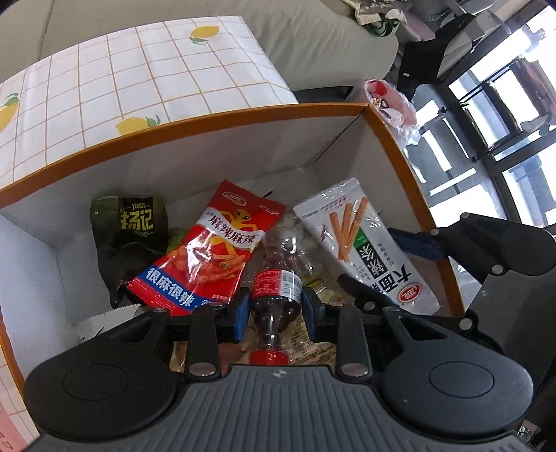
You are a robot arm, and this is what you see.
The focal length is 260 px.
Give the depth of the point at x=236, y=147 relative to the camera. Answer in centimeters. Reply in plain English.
18.2 cm or so.
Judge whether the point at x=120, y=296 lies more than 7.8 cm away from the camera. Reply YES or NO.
YES
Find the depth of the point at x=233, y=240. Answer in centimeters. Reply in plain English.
It's roughly 17.7 cm from the lens.
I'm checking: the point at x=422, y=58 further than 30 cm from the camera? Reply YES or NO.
YES
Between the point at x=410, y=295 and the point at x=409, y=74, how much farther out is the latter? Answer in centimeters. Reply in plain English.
I'd say 67.1 cm.
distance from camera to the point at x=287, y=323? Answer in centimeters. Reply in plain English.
I'd say 13.0 cm.
